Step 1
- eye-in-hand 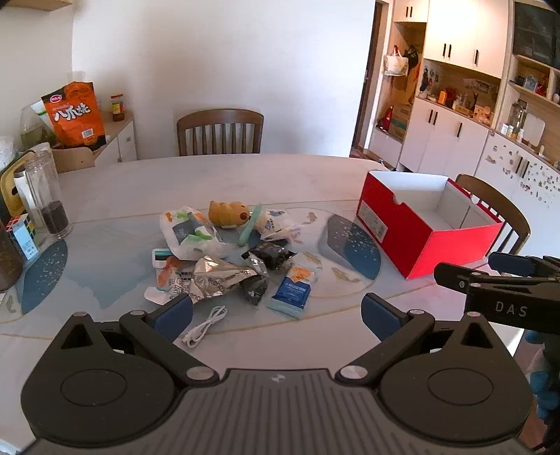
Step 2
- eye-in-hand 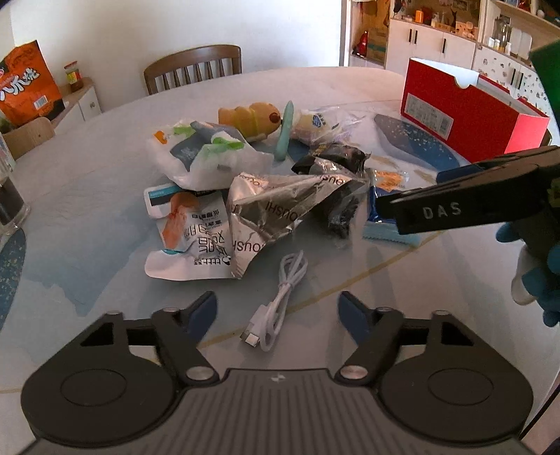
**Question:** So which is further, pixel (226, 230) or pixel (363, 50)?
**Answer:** Pixel (363, 50)

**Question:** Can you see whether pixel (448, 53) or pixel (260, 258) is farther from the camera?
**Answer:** Pixel (448, 53)

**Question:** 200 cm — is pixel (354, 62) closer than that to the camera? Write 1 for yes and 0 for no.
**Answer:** 0

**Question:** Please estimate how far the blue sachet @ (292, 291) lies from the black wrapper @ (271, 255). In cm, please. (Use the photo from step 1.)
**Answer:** Roughly 6.4 cm

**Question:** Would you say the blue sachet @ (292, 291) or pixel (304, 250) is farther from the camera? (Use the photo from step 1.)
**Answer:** Pixel (304, 250)

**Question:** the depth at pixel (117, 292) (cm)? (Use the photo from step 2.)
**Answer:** Roughly 17.9 cm

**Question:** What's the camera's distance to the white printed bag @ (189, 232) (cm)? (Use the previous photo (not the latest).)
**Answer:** Roughly 39.8 cm

